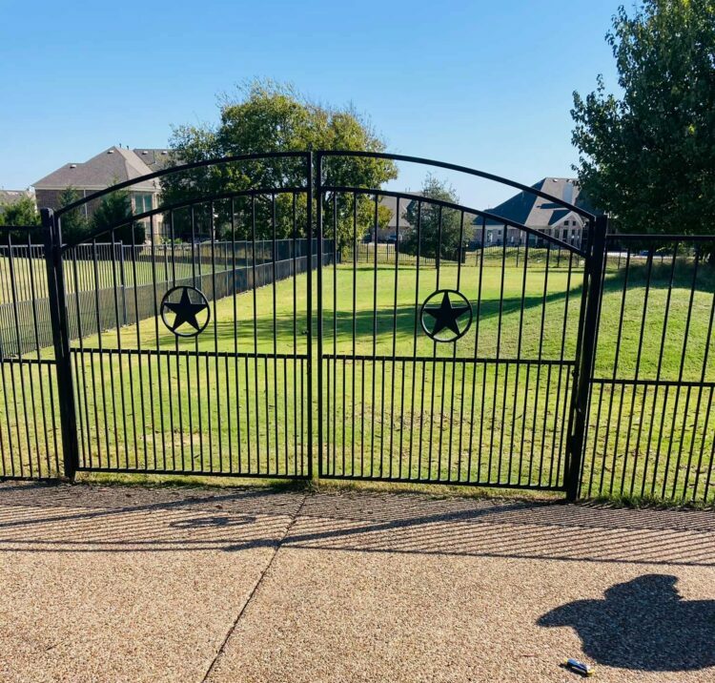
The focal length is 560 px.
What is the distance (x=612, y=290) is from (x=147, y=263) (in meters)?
14.0

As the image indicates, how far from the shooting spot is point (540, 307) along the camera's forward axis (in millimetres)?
14969

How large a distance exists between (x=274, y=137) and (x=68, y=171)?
89.2 feet

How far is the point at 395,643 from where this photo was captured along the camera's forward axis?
3.07 metres

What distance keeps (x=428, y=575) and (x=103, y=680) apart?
6.49ft

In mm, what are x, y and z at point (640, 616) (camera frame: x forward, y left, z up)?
(3326, -1681, -1635)

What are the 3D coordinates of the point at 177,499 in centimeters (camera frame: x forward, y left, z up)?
(480, 154, -135)

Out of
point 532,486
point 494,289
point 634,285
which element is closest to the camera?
point 532,486

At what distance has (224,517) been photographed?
14.7ft

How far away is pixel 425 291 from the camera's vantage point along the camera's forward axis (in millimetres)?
20703

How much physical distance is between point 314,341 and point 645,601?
34.8 feet

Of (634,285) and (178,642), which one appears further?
(634,285)

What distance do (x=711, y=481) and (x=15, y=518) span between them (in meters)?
6.17

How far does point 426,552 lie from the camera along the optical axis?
158 inches

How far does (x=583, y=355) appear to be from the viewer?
14.9 feet

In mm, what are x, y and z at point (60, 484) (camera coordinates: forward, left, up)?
(5043, 2677, -1285)

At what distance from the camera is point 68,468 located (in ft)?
16.5

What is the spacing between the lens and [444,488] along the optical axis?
508cm

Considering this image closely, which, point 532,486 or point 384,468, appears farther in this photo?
point 384,468

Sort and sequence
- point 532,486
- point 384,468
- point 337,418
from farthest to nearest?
point 337,418, point 384,468, point 532,486

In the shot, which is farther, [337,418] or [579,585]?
[337,418]

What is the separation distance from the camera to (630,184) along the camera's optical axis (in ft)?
60.3

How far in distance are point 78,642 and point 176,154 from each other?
40166mm
